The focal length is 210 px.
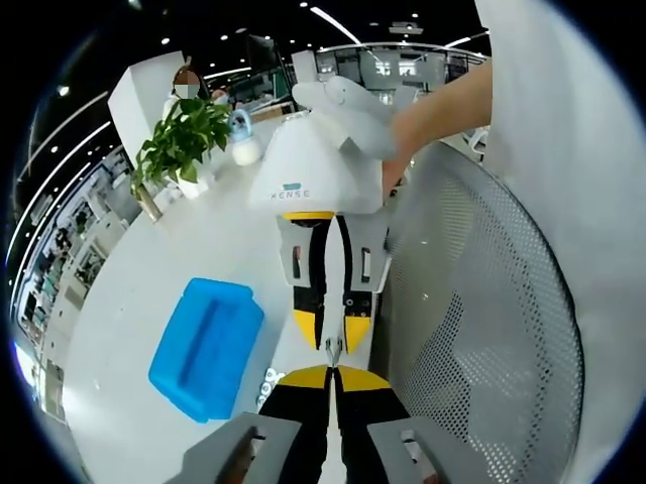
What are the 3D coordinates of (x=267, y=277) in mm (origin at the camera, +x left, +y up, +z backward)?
(103, -23, -309)

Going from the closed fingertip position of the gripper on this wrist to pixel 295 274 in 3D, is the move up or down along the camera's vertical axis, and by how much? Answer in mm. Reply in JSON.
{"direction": "up", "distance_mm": 48}

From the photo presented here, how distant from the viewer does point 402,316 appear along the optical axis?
0.24 m

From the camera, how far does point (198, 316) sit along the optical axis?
260 millimetres

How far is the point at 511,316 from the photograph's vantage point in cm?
11.8

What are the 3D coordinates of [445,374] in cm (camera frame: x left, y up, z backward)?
(-10.6, -10.9, -16.6)

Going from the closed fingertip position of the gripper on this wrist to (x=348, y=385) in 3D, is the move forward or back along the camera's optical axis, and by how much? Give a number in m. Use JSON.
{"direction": "back", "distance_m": 0.030}

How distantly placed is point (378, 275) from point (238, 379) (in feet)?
0.66

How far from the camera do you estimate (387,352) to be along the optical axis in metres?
0.22

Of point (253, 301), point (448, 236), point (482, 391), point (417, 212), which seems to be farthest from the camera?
point (417, 212)

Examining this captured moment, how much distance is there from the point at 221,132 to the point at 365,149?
2.176 ft

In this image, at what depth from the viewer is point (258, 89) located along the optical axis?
361.8cm

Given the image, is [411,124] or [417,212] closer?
[411,124]

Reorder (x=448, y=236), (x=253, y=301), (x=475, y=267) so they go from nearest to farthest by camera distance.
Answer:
(x=475, y=267)
(x=448, y=236)
(x=253, y=301)

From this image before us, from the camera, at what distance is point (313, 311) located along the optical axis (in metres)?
0.18

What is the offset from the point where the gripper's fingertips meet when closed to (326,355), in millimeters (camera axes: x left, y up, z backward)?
(14, -46, -107)

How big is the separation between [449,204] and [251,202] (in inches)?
7.94

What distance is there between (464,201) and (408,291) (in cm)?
12.8

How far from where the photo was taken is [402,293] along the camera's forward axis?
0.26 metres

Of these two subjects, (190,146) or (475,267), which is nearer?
(475,267)

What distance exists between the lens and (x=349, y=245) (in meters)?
0.16

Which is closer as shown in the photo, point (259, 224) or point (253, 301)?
point (253, 301)

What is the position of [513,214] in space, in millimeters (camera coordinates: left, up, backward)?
(-138, 38, -120)

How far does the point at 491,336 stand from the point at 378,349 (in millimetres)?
130

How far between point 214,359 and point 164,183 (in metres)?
0.68

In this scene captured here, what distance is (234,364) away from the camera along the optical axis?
7.90 inches

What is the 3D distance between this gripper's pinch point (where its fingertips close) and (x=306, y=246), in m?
0.09
